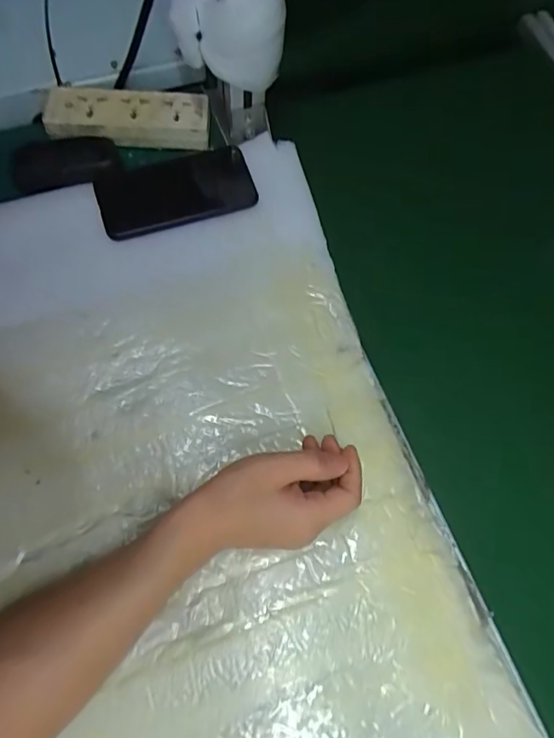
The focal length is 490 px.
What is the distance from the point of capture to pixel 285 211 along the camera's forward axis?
52.5 cm

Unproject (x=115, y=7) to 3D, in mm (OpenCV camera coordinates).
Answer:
(-177, -398, 540)

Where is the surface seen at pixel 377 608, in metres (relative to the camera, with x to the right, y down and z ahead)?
(0.081, 0.192, 0.393)

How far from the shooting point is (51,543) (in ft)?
1.32

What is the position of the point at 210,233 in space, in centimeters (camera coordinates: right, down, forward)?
(-6.9, -14.1, 50.9)

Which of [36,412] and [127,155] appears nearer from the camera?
[36,412]

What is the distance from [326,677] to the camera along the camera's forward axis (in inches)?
14.70

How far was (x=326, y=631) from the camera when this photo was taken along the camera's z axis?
385 mm

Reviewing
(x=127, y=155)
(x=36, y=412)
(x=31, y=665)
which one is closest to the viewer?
(x=31, y=665)

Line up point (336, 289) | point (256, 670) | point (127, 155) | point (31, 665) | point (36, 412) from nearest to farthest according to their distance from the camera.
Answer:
point (31, 665) < point (256, 670) < point (36, 412) < point (336, 289) < point (127, 155)

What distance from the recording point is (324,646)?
0.38m

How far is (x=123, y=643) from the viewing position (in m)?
0.33

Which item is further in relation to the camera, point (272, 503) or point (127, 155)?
point (127, 155)

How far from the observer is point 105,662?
32.6 centimetres

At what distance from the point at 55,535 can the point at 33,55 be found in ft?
1.66

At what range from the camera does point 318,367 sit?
45.9 cm

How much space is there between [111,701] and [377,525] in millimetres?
241

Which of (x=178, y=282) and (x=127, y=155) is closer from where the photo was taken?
(x=178, y=282)

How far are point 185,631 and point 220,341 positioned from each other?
24.7cm

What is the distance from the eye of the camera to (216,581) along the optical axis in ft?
1.29

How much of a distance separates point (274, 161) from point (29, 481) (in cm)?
40.2

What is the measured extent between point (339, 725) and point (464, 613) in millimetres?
129

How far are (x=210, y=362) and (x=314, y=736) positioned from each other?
30.6 centimetres
